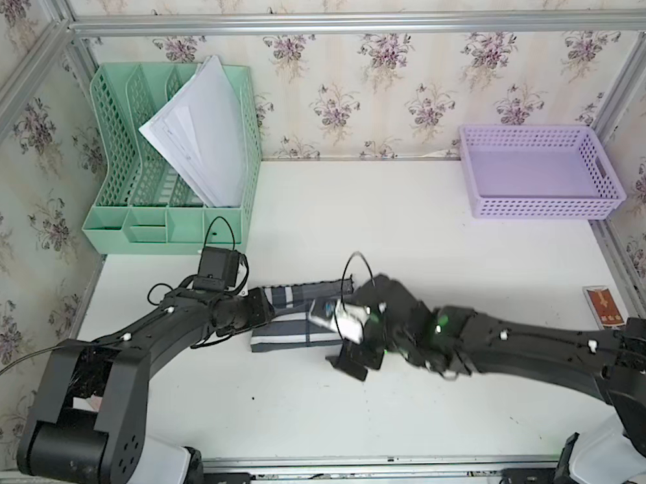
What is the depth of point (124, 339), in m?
0.500
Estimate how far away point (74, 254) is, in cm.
101.3
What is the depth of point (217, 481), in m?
0.756
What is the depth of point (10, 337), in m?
0.820
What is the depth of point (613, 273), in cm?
102.8
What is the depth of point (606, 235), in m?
1.120
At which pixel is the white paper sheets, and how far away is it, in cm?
(197, 128), 97.0 cm
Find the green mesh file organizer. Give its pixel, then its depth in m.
(146, 203), 1.101 m
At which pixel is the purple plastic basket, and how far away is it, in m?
(512, 171), 1.235 m
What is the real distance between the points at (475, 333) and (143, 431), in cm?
38.8
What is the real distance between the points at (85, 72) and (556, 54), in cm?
103.6
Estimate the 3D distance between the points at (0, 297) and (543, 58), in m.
1.169
